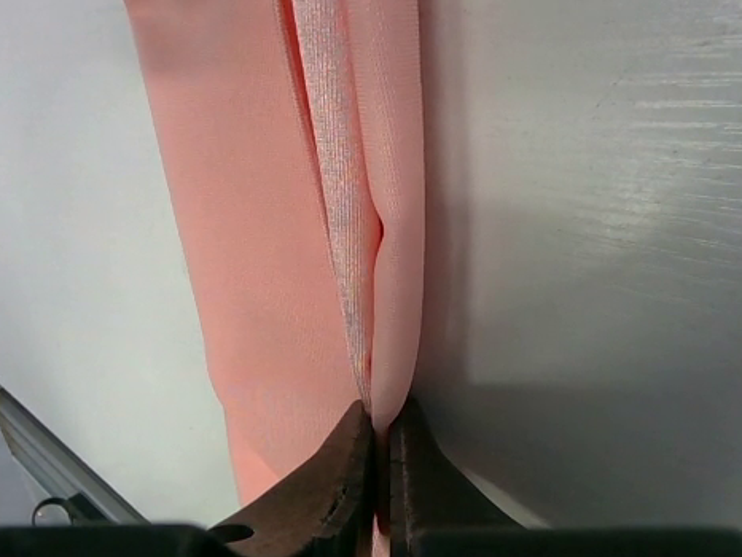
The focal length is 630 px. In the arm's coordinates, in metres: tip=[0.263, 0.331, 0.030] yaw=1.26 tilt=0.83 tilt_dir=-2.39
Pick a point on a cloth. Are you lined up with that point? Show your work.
Cloth: pixel (265, 185)
Going straight down, the gripper lands at: (393, 409)
Gap right in the image ≈ -0.033 m
Gap up in the image ≈ 0.049 m
Image right, in the arm's axes = (cos(yaw), sin(yaw)) = (cos(1.26), sin(1.26)) = (0.306, 0.952)
Image up, in the arm's axes = (-sin(yaw), cos(yaw)) = (-0.952, 0.306)
Move = gap right · image right + gap up · image up = -0.033 · (0.306, 0.952) + 0.049 · (-0.952, 0.306) = (-0.057, -0.016) m
Goal = tip + move = (0.263, 0.331) + (-0.057, -0.016) = (0.206, 0.315) m
Length of the move = √((-0.057)² + (-0.016)²) = 0.059 m
Lined up (within 0.02 m)? 0.059 ≥ 0.02, so no
